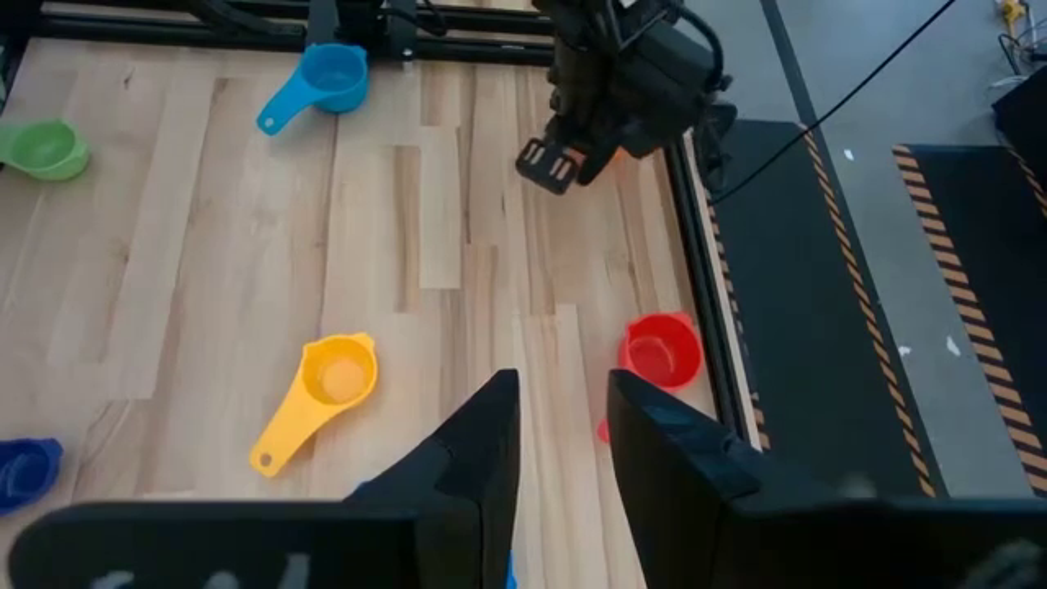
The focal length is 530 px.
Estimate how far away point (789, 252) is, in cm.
166.2
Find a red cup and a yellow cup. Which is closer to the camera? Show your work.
Red cup: at (660, 350), depth: about 54.7 cm
Yellow cup: at (336, 377), depth: about 48.3 cm
Comparison: 48.3 < 54.7
Closer to the camera: yellow cup
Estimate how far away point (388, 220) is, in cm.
56.4
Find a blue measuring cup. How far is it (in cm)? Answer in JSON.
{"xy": [324, 84], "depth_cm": 59.4}
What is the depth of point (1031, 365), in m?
1.62
